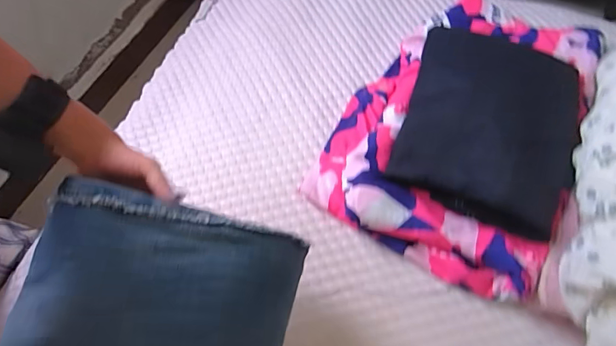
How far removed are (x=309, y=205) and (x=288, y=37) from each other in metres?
0.329

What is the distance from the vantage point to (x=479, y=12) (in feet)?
2.218

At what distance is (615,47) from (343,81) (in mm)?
422

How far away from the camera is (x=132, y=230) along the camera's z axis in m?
0.358

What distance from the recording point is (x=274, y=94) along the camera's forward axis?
2.173 ft

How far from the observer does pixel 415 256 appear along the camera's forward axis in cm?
52.6

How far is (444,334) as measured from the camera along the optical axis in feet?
1.630

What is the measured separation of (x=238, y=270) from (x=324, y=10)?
0.566m

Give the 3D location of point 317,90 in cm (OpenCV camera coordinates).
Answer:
(1.6, -14.0, 67.6)

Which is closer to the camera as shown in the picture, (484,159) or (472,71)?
(484,159)

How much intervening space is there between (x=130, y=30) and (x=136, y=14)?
52mm

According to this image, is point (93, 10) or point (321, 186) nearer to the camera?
point (321, 186)

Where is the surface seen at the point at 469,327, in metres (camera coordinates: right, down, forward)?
(0.203, 0.195, 0.502)

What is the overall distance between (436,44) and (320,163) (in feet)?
0.853

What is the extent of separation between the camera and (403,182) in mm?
540

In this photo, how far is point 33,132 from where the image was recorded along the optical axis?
0.374 m

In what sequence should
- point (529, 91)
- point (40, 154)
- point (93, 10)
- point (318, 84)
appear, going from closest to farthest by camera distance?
1. point (40, 154)
2. point (529, 91)
3. point (318, 84)
4. point (93, 10)

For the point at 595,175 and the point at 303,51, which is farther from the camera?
the point at 303,51

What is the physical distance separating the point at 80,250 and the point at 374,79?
0.516 meters

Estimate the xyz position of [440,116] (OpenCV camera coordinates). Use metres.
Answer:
(0.182, -0.077, 0.547)

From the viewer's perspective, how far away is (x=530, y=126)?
0.526 m

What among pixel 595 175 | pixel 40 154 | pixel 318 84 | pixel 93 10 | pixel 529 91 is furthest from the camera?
pixel 93 10

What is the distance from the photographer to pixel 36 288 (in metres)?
0.342
